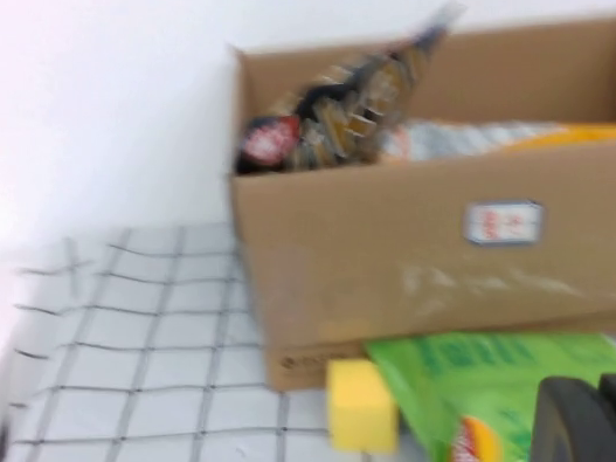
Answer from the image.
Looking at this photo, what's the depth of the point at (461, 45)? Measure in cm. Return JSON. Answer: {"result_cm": 54.2}
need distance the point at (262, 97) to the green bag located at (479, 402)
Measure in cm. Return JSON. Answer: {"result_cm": 30.1}
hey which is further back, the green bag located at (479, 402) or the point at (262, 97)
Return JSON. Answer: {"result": "point at (262, 97)"}
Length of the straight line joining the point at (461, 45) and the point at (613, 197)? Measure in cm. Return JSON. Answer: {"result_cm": 21.1}
